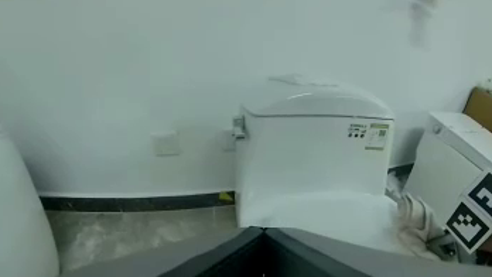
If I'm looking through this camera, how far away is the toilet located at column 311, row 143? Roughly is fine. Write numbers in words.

Forty-eight centimetres.

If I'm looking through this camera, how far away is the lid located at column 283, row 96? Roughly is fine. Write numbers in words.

Forty-five centimetres.

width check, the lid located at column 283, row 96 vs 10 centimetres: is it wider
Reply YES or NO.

NO.

